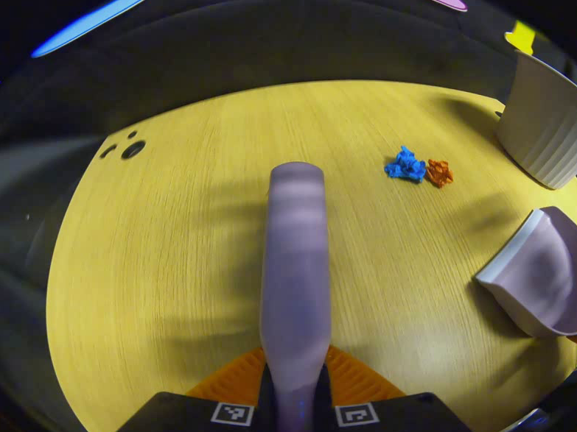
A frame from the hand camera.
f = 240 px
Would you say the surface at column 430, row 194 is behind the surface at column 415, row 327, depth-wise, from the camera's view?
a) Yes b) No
a
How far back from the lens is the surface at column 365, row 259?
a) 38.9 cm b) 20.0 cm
b
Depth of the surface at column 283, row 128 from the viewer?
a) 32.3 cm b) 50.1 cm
a
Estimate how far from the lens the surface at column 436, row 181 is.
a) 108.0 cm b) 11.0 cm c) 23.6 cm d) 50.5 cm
c
